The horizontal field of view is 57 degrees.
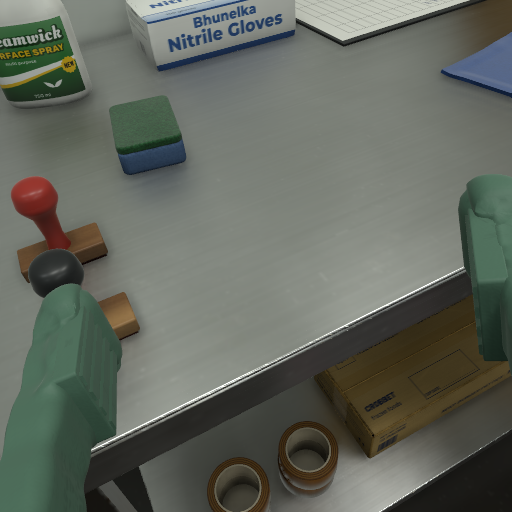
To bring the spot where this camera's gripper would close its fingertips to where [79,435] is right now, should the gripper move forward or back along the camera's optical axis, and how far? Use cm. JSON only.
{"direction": "back", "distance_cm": 3.1}

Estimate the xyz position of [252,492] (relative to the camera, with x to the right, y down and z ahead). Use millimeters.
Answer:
(-7, 456, 919)

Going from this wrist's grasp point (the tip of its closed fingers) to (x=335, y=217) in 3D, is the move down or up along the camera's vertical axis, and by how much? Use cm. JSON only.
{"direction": "up", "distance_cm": 3.8}

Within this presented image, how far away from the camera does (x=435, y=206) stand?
405mm

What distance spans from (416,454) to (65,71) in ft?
2.963

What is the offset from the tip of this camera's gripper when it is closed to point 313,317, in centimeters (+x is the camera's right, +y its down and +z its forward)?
(3.5, 3.8, 19.7)

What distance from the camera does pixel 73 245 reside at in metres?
0.382

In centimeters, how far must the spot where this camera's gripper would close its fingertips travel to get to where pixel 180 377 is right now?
19.5

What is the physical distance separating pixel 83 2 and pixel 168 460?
844 mm

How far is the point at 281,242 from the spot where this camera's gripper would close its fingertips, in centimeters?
25.5

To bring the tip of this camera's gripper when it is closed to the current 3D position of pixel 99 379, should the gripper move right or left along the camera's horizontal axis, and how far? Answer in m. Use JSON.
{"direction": "left", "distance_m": 0.044}

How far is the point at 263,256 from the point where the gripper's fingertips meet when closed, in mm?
244

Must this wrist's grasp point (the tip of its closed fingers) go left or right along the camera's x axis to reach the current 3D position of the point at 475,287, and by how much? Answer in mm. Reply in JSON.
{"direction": "right", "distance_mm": 37}

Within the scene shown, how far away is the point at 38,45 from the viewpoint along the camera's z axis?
0.544 m

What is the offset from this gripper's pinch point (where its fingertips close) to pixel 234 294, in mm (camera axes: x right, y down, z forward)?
(-21, 23, 218)

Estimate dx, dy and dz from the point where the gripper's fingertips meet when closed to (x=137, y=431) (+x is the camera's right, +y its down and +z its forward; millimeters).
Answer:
(-76, 100, 151)

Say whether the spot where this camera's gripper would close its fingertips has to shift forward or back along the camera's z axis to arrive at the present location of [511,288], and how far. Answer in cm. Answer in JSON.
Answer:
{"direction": "back", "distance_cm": 4.8}

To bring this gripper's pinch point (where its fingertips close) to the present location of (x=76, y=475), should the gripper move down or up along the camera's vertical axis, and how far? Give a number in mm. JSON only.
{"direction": "down", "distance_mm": 40}

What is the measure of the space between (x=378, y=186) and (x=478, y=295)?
352 millimetres

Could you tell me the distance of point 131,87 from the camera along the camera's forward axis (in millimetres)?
620
